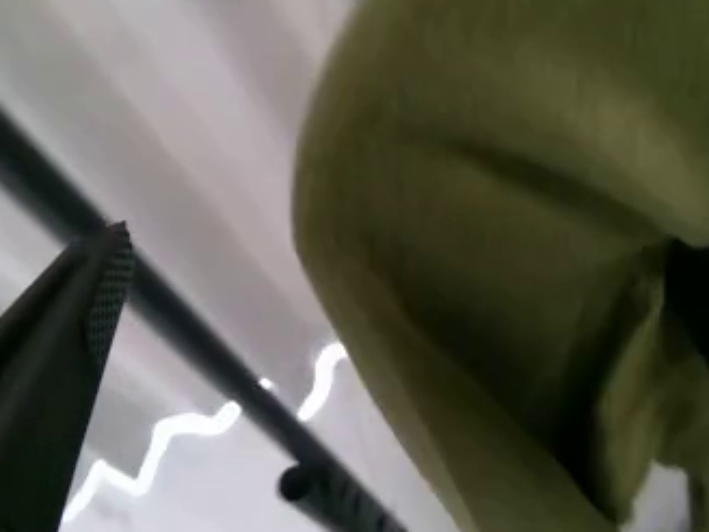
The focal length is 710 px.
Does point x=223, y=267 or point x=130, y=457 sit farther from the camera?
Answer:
point x=130, y=457
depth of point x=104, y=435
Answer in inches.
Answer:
around 54.3 inches
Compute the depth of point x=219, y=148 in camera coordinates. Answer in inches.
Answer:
around 39.4 inches
